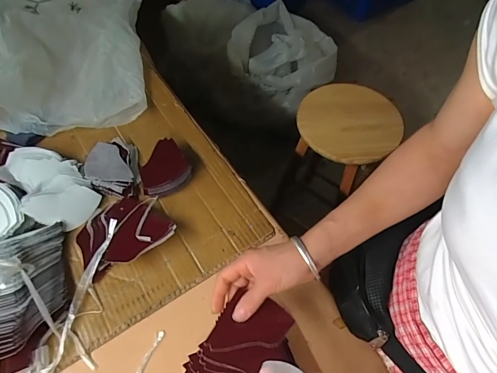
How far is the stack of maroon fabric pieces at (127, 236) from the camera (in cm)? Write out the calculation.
Endpoints: (84, 268), (169, 217)
Actual size ~ 15.6 cm
Apparent size = sqrt((169 - 84)**2 + (268 - 217)**2) = 99 px
Focal length ~ 350 px
Depth = focal length * actual size / apparent size = 350 * 15.6 / 99 = 55.2 cm
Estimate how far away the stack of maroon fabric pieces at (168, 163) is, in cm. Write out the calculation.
Endpoints: (165, 137), (165, 193)
Actual size ~ 9.7 cm
Apparent size = 193 - 137 = 56 px
Depth = focal length * actual size / apparent size = 350 * 9.7 / 56 = 60.6 cm
